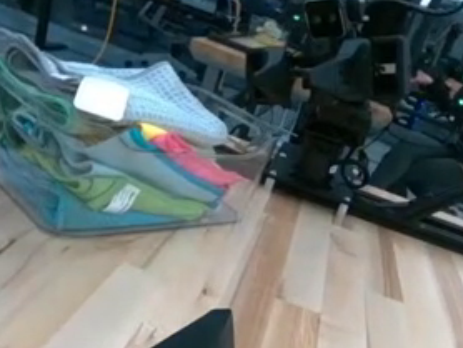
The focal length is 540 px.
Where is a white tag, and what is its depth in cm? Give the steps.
Position in the image: (100, 99)
Opposite edges: (79, 89), (126, 105)
Apparent size = sqrt((126 - 79)^2 + (105 - 89)^2) = 50 px
Physical size: about 3.6 cm
Distance = focal length * physical size / apparent size = 540 * 3.6 / 50 = 38.9 cm
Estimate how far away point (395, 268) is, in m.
0.64
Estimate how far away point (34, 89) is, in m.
0.43
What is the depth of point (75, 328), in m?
0.36
